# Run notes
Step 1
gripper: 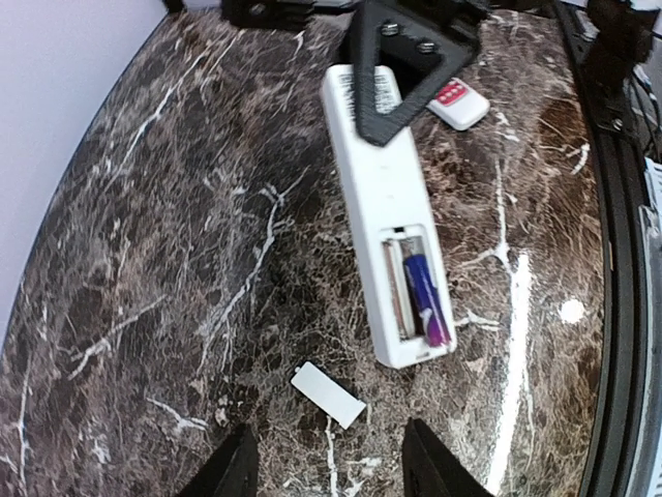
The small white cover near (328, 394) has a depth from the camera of 27 cm.
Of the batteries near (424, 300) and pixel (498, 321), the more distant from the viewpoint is pixel (498, 321).
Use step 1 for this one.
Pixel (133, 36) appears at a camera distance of 54 cm.
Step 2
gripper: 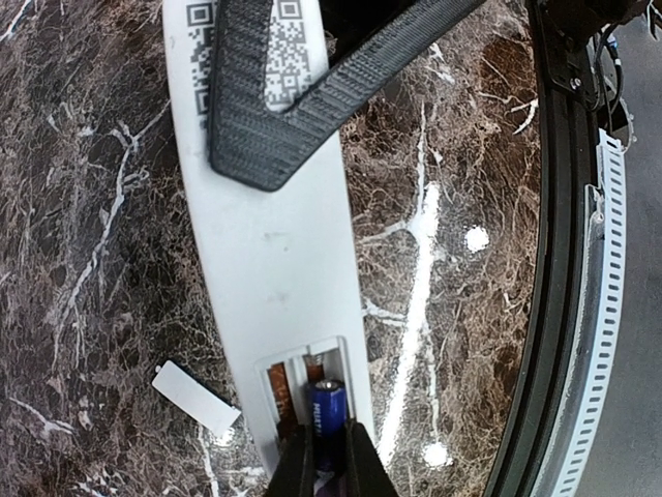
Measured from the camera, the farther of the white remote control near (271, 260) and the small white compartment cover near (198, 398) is the small white compartment cover.
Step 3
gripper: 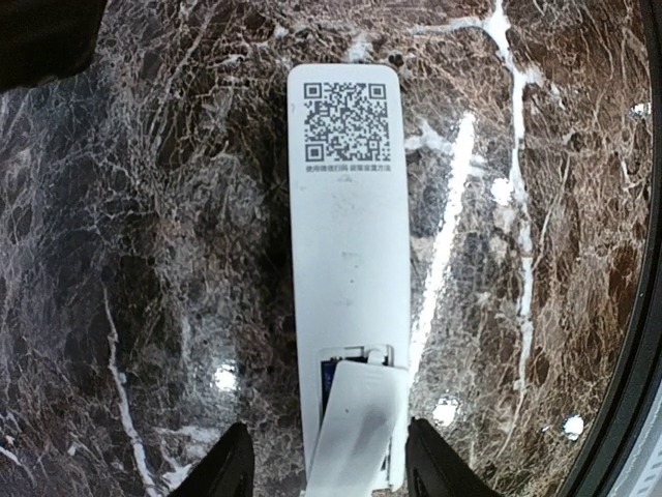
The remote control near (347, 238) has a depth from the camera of 10 cm.
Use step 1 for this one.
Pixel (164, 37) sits 53 cm from the camera.
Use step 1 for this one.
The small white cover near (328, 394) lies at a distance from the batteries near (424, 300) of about 16 cm.
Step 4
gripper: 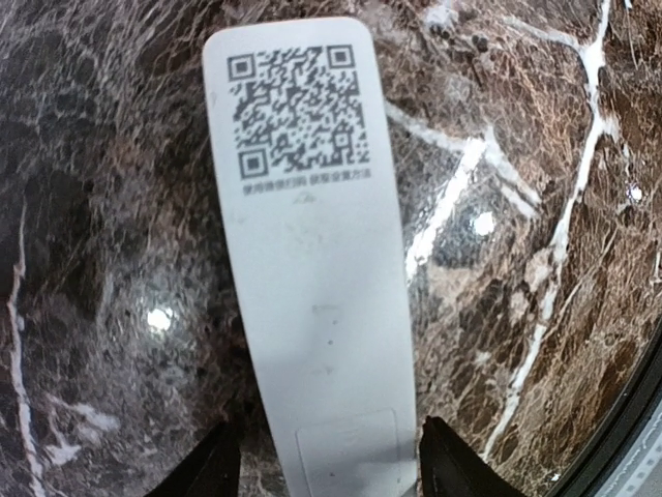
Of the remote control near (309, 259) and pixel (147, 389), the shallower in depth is the remote control near (309, 259).
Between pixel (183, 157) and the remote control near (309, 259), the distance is 4 cm.
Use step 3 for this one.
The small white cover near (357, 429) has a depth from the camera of 10 cm.
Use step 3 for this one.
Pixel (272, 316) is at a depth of 12 cm.
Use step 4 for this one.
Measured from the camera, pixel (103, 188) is 8 cm away.
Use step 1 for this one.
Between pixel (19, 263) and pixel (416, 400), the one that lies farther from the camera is pixel (19, 263).
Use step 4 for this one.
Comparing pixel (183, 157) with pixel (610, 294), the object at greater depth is pixel (610, 294).
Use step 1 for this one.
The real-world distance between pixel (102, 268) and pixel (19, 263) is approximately 21 cm.
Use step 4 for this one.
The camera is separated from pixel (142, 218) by 8 cm.
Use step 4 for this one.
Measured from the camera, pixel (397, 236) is 7 cm away.
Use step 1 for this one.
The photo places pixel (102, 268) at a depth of 36 cm.
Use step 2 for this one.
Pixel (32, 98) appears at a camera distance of 23 cm.
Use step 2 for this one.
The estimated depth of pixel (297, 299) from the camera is 8 cm.
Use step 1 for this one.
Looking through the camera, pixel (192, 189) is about 38 cm away.
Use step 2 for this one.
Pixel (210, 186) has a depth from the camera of 7 cm.
